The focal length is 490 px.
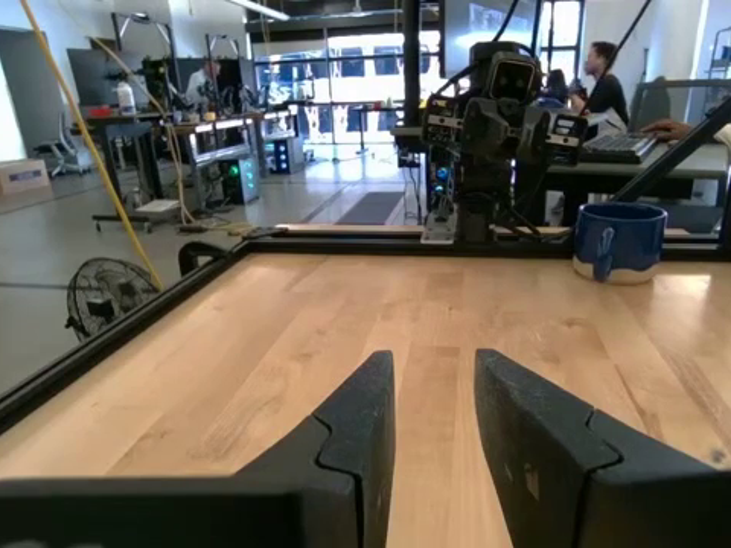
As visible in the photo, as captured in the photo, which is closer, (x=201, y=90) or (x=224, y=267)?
(x=224, y=267)

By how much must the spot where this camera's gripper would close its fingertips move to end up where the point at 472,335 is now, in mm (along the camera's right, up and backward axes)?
(97, -43, -397)

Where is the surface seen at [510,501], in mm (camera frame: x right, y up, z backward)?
(25, -39, -83)

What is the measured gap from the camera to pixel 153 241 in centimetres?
355.2

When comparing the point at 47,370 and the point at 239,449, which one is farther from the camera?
the point at 47,370

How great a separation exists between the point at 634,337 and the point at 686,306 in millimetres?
112

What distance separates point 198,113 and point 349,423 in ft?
13.88

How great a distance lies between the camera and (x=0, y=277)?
314.7cm

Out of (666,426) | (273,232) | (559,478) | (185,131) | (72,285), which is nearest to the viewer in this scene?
(559,478)

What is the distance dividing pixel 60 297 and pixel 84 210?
2.21m

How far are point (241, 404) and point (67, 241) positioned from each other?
13.367 ft

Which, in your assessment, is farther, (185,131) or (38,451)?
(185,131)

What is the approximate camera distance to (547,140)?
55.0 cm

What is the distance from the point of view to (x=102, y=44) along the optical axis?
4.12 meters

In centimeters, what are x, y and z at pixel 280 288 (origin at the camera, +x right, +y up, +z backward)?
(-11.1, -1.9, -65.4)

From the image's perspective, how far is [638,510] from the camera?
48 millimetres

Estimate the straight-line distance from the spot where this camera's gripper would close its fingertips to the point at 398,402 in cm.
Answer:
30.5

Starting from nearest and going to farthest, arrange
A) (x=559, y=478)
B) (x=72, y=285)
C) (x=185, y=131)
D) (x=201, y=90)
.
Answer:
1. (x=559, y=478)
2. (x=72, y=285)
3. (x=185, y=131)
4. (x=201, y=90)

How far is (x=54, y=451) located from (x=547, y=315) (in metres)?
0.47

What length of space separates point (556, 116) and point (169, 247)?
3.25 m

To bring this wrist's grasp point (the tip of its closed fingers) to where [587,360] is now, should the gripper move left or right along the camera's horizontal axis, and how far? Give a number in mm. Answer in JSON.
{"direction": "right", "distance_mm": 191}

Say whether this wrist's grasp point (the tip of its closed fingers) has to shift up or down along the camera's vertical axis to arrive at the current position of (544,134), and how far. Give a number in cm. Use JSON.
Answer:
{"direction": "up", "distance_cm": 17.2}

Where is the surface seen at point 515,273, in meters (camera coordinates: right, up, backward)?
(0.205, 0.001, -0.665)

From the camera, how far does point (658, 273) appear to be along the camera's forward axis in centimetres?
63.9

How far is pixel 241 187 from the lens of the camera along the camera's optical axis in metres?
4.07

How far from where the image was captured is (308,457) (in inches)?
2.45

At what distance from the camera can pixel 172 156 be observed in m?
3.73
